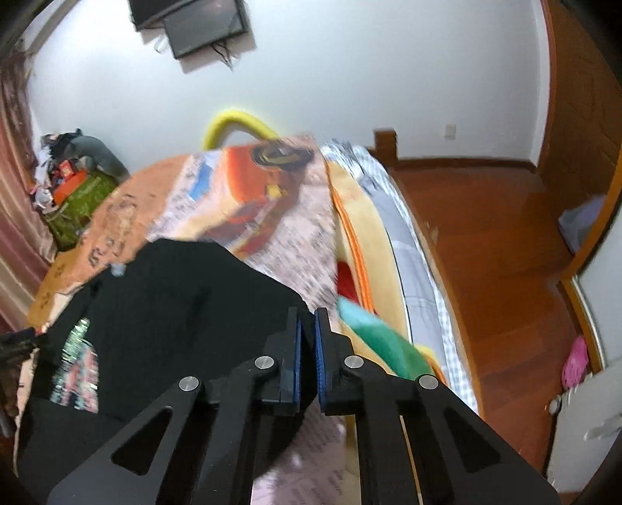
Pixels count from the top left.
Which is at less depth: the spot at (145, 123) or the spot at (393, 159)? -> the spot at (393, 159)
